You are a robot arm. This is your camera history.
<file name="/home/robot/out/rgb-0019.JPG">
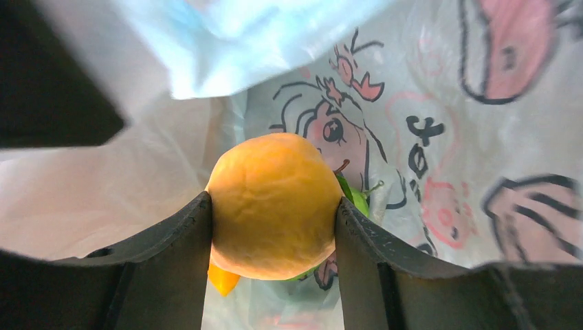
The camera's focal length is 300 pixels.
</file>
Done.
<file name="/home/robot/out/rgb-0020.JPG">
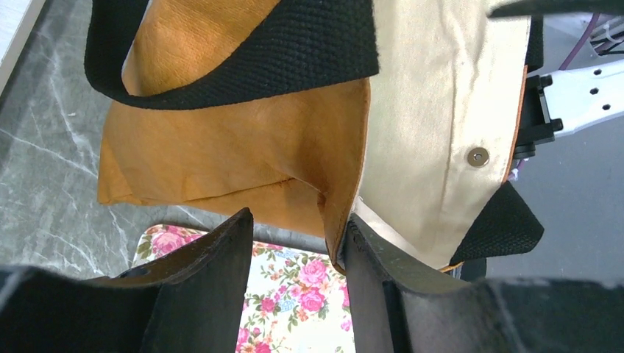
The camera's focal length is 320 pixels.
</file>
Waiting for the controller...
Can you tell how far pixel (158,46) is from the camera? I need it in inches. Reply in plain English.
From where the picture was taken, pixel (158,46) is about 6.5 inches away.
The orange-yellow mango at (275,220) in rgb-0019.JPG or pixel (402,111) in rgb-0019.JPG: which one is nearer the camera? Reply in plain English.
Depth-wise, of the orange-yellow mango at (275,220) in rgb-0019.JPG and pixel (402,111) in rgb-0019.JPG, the nearer is the orange-yellow mango at (275,220) in rgb-0019.JPG.
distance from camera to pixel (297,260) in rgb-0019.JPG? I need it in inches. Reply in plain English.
The z-distance from the camera to pixel (297,260) in rgb-0019.JPG is 5.1 inches.
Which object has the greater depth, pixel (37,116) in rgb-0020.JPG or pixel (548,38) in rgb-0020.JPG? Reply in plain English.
From the camera's viewpoint, the farther of pixel (37,116) in rgb-0020.JPG and pixel (548,38) in rgb-0020.JPG is pixel (548,38) in rgb-0020.JPG.
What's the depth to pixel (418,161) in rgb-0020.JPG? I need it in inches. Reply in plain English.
From where the picture was taken, pixel (418,161) in rgb-0020.JPG is about 9.8 inches away.
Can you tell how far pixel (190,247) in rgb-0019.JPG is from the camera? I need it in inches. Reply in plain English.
The camera sees pixel (190,247) in rgb-0019.JPG at a depth of 4.2 inches.
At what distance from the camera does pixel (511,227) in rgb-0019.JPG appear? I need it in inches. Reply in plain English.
The depth of pixel (511,227) in rgb-0019.JPG is 4.7 inches.
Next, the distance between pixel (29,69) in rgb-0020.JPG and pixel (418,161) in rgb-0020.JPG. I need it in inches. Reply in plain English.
Pixel (29,69) in rgb-0020.JPG and pixel (418,161) in rgb-0020.JPG sit about 17.3 inches from each other.
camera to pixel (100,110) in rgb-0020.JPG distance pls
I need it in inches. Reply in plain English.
The estimated depth of pixel (100,110) in rgb-0020.JPG from the camera is 14.7 inches.
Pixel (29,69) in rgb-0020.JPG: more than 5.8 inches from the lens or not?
yes
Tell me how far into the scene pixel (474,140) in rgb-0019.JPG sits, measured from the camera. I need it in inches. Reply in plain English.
The depth at pixel (474,140) in rgb-0019.JPG is 5.2 inches.
